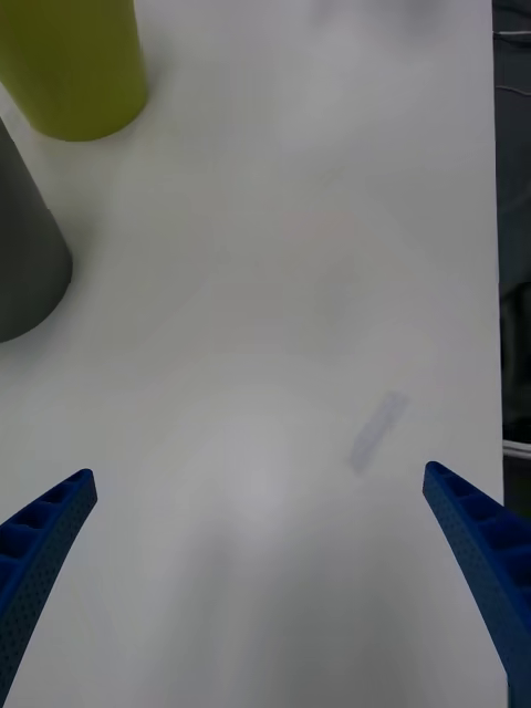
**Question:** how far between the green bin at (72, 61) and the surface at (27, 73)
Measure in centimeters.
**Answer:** I'd say 5.1 cm.

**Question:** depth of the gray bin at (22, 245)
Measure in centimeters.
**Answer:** Approximately 35.6 cm.

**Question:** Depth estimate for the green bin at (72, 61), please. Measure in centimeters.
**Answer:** 43.2 cm.

